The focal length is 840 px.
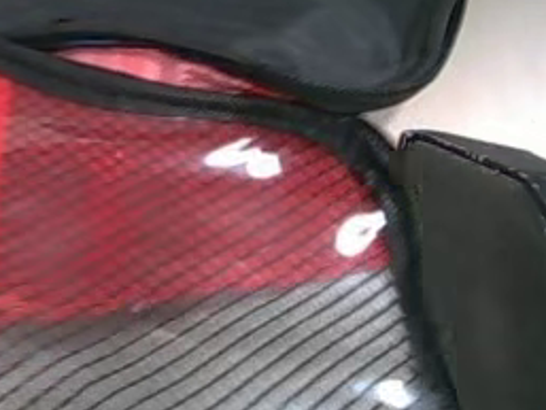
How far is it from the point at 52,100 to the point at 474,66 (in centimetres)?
13.1

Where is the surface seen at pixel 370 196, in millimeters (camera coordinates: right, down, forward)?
(25, -3, 229)

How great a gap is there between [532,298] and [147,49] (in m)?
0.169

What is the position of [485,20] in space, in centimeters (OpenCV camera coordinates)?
(6.8, -6.1, 28.3)

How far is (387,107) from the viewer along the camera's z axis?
23.7cm

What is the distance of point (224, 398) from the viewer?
191 millimetres

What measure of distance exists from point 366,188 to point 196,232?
4.8 cm

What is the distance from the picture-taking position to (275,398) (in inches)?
7.63

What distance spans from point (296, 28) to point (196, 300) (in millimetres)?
94

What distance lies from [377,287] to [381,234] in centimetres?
1.6

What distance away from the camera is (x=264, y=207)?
8.68 inches

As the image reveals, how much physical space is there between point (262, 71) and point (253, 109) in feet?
0.035

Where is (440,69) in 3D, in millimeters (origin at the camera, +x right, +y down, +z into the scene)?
(47, -39, 245)

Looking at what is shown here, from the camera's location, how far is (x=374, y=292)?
0.213 m

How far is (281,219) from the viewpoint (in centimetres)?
22.0

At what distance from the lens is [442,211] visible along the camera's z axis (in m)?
0.102

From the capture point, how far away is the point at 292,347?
0.201 meters

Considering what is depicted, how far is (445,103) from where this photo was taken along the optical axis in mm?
258
